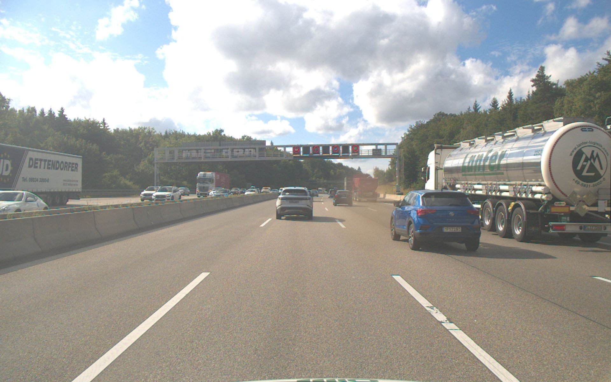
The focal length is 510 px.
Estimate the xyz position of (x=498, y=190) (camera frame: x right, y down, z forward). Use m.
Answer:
(6.75, 0.10, 18.49)

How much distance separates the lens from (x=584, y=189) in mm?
13786

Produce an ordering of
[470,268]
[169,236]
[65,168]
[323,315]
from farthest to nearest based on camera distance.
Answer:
[65,168] > [169,236] > [470,268] > [323,315]

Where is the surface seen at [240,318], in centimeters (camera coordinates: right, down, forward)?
(-85, 150, 622)

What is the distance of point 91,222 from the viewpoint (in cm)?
1501

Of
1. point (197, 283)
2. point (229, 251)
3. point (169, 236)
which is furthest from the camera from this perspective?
point (169, 236)

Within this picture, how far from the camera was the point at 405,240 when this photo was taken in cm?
1483

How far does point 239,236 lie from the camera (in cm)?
1666

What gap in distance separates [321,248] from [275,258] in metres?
2.38

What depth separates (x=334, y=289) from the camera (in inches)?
317

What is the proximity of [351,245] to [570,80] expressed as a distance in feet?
189

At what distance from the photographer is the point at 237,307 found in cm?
677

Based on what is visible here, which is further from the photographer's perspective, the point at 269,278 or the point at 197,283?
the point at 269,278

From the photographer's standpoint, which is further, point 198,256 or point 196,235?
point 196,235

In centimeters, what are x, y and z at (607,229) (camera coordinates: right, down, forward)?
(779, 104, 1349)

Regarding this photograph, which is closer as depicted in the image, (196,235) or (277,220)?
(196,235)

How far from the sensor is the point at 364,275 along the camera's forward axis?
9370 millimetres

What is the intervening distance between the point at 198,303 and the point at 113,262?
4530 mm

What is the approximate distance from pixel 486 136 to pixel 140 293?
54.6 feet

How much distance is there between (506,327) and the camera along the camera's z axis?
231 inches

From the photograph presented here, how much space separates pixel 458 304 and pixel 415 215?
666cm

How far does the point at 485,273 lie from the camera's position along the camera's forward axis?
9.61 metres

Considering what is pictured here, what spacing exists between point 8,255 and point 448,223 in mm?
9447
